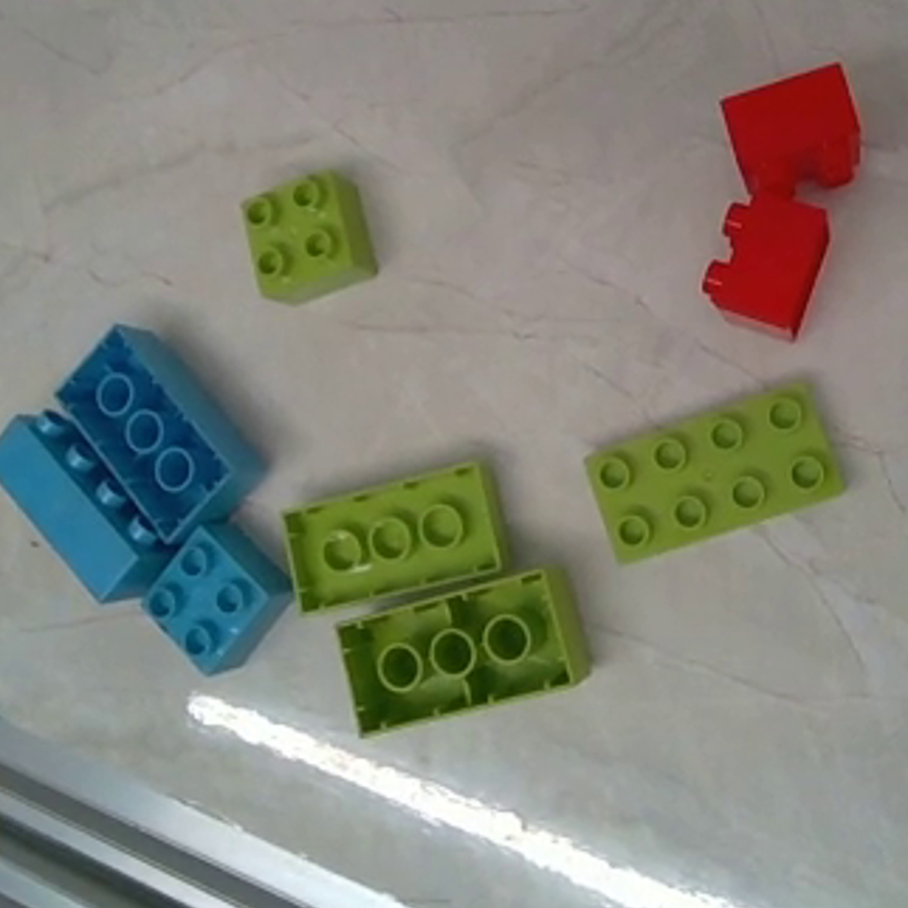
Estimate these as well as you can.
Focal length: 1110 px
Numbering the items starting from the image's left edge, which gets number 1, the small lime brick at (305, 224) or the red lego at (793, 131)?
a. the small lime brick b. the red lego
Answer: a.
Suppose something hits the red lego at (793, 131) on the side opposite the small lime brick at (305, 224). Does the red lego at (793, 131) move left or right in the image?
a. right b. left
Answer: b.
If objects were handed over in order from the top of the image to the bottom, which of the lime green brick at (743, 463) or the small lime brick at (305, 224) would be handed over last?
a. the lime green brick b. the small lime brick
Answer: a.
